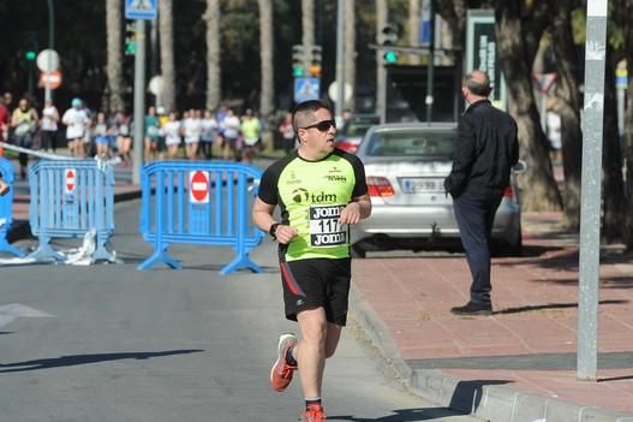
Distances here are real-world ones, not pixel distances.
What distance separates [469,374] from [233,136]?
43917 mm

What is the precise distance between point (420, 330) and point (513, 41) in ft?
41.3

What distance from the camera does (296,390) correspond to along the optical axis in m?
10.7

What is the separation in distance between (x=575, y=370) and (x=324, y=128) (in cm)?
281

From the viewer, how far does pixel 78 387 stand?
10.4m

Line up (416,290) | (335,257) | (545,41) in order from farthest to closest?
(545,41) → (416,290) → (335,257)

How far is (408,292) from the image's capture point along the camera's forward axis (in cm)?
1560

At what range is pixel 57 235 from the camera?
19590mm

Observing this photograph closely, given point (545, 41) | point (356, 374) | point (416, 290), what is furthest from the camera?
point (545, 41)

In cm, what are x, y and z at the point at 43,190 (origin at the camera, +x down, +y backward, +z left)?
(-23, -1962, 301)

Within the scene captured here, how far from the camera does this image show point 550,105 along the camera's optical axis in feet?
195

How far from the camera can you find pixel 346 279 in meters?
9.04

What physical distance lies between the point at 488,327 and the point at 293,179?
176 inches

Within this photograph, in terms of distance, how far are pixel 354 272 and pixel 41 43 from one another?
199 ft

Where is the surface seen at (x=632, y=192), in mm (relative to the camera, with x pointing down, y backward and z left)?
(-200, -19688, -3499)

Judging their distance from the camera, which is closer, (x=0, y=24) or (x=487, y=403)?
(x=487, y=403)

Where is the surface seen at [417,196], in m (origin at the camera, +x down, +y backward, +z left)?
(-0.15, -19.03, -1.08)

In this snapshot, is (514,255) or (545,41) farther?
(545,41)

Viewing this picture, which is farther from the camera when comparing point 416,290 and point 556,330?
point 416,290

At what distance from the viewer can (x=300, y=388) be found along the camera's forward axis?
10.7m

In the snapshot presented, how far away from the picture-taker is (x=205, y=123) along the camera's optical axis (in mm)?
52083

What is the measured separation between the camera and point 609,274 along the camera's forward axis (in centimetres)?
1749

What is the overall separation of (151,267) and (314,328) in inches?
407
